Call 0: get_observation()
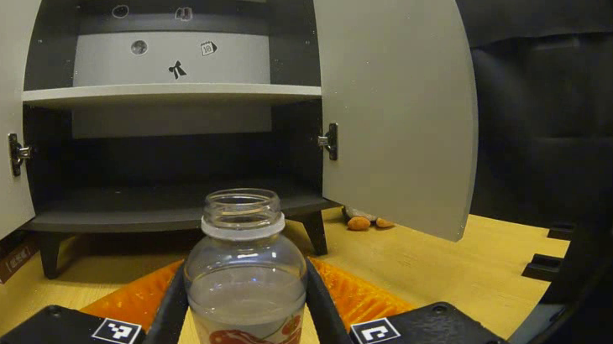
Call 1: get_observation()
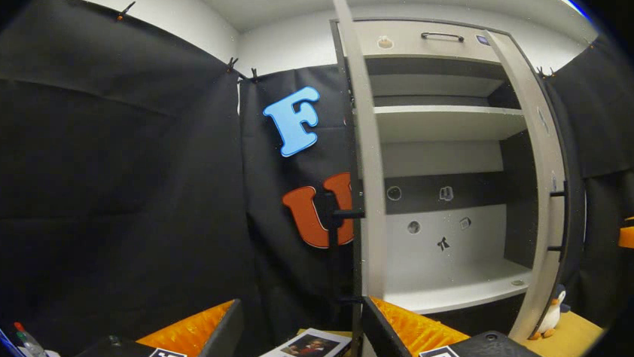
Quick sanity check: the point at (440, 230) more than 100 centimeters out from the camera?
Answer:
no
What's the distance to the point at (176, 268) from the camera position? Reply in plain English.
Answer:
Maybe 62.3 centimeters.
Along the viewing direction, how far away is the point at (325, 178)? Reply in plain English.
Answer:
Roughly 103.3 centimeters.
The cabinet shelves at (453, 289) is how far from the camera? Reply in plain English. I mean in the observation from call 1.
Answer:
Its depth is about 43.4 centimeters.
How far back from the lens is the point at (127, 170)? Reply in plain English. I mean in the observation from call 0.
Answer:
Depth: 49.0 centimeters.
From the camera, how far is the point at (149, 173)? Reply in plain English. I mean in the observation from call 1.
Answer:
About 58.7 centimeters from the camera.
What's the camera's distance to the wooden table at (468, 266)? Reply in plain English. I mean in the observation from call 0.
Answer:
The camera is 39.7 centimeters from the wooden table at (468, 266).
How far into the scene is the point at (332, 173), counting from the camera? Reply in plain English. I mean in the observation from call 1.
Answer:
Close to 102.8 centimeters.
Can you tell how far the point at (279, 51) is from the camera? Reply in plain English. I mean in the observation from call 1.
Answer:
Depth: 145.3 centimeters.
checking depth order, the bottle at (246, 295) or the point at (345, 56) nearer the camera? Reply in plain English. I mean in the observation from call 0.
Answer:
The bottle at (246, 295) is the nearer one.
